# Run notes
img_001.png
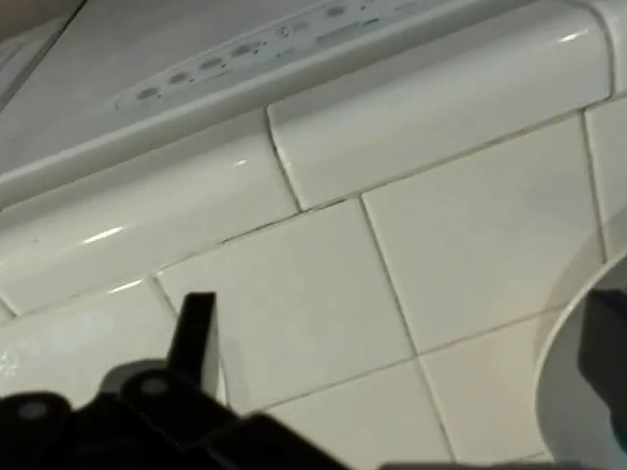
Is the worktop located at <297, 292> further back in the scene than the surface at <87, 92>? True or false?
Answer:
false
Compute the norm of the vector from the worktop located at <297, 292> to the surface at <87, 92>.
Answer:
9.9 inches
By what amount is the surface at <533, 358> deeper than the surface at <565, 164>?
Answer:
2.4 inches
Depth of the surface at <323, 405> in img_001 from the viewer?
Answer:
15.8 inches
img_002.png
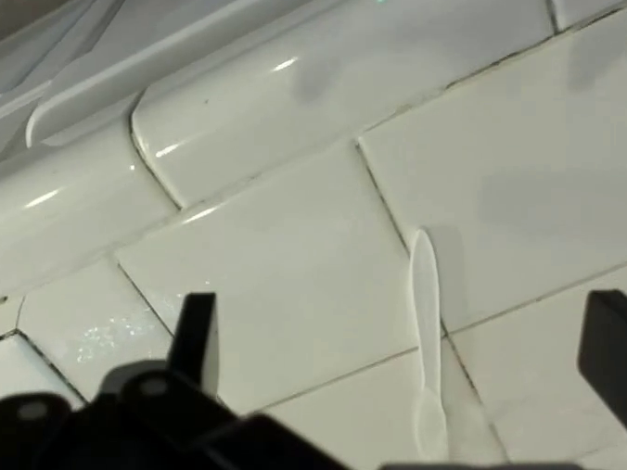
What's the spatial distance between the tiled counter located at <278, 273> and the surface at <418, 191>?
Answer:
2.7 inches
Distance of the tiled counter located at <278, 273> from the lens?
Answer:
11.5 inches
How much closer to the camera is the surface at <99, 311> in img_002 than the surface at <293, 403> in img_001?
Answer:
4.1 inches
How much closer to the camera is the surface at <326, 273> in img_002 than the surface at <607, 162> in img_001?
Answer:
2.0 inches
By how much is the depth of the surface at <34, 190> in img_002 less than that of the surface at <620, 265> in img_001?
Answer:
3.1 inches
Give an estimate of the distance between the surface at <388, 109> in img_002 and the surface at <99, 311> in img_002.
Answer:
5.9 inches
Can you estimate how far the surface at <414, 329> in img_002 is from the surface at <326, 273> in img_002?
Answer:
2.1 inches
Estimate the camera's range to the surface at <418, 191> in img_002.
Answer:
11.0 inches
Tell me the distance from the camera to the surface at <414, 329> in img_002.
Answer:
12.4 inches
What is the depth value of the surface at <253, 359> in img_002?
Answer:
12.5 inches
